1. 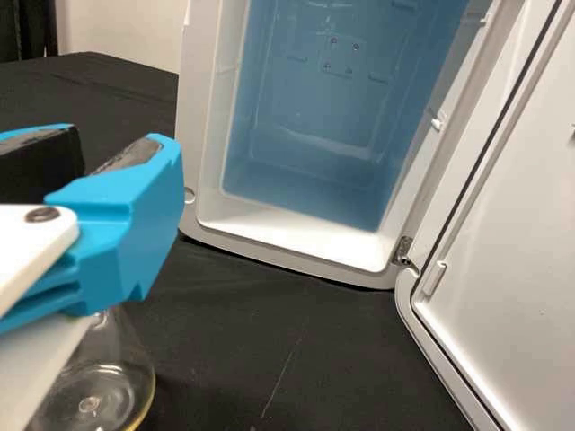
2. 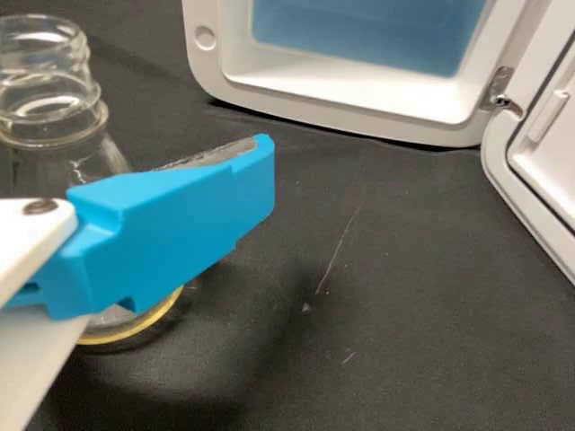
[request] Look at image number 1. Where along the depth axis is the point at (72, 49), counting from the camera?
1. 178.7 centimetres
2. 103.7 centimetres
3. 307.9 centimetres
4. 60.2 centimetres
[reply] 2. 103.7 centimetres
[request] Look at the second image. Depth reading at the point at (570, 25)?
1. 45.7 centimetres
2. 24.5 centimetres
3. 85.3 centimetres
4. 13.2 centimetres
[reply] 2. 24.5 centimetres
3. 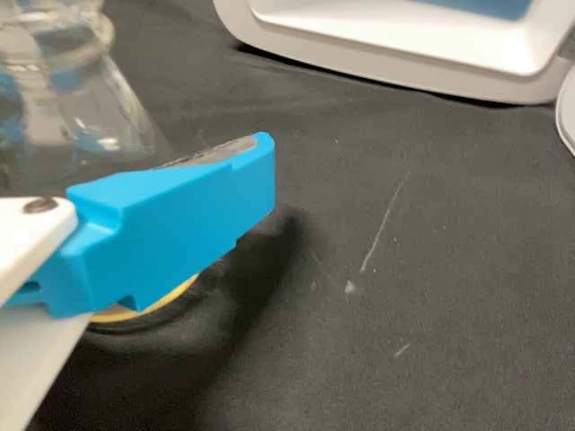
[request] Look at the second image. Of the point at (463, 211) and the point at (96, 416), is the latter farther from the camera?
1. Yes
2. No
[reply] 2. No
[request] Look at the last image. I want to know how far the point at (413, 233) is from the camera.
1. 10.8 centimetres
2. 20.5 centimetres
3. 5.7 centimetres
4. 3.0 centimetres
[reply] 2. 20.5 centimetres
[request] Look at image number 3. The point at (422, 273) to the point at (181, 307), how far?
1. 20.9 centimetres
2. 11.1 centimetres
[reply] 2. 11.1 centimetres
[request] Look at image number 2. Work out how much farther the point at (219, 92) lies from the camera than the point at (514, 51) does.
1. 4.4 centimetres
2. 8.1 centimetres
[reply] 2. 8.1 centimetres
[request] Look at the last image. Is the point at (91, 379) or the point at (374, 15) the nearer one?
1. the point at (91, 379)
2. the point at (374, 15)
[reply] 1. the point at (91, 379)
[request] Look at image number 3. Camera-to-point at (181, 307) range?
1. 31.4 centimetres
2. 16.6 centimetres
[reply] 2. 16.6 centimetres
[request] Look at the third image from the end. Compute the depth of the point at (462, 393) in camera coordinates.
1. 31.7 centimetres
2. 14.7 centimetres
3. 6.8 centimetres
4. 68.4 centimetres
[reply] 1. 31.7 centimetres
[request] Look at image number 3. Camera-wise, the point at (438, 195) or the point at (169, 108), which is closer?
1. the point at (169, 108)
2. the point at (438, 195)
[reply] 2. the point at (438, 195)
